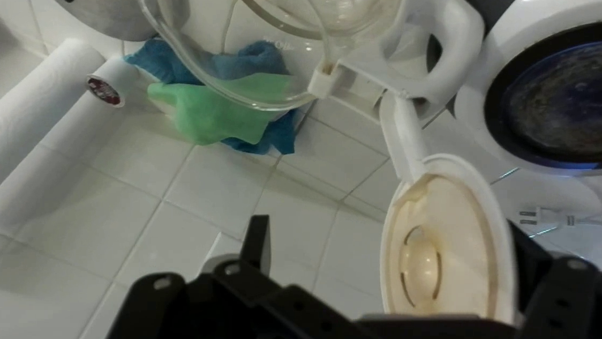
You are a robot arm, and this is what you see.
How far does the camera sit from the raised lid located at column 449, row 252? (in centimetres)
16.8 cm.
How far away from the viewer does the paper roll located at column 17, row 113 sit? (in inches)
16.3 in.
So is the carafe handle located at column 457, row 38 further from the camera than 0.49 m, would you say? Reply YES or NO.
NO.
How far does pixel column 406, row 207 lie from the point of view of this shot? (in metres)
0.198 m.
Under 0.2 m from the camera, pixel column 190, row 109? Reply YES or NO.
NO.
